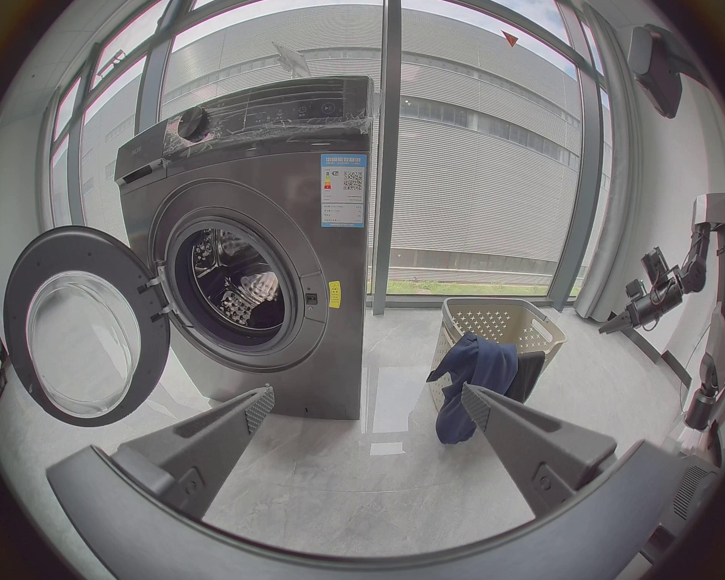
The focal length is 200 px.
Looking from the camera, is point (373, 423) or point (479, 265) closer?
point (373, 423)

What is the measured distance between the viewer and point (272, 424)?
1.830 ft

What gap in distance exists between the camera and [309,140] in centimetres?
24.2

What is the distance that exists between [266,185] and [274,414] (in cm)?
68.7

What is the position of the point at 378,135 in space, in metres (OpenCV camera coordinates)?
(0.071, -0.701, 0.767)

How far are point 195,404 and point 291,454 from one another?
1.421ft

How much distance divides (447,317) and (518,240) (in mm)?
1092

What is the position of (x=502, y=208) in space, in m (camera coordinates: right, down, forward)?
(0.871, -0.509, 1.038)

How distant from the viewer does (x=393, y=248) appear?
1.157m

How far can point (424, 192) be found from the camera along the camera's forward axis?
100.4 cm

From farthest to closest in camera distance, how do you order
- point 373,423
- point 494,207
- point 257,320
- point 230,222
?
point 494,207 → point 373,423 → point 257,320 → point 230,222

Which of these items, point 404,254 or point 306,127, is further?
point 404,254

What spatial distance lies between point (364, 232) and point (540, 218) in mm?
1500

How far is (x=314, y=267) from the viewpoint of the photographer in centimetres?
34.4

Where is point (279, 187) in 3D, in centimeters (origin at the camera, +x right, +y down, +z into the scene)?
(-12.8, -15.8, 27.5)

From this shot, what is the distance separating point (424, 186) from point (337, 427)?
1.169m

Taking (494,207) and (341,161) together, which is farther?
(494,207)

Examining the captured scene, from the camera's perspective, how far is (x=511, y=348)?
0.402 m

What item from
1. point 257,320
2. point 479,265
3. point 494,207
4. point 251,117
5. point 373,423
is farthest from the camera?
point 479,265

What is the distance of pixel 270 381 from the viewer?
0.488 metres

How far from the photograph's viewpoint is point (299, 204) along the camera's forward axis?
28.9 centimetres

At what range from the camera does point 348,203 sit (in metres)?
0.289

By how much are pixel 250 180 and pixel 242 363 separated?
449 mm
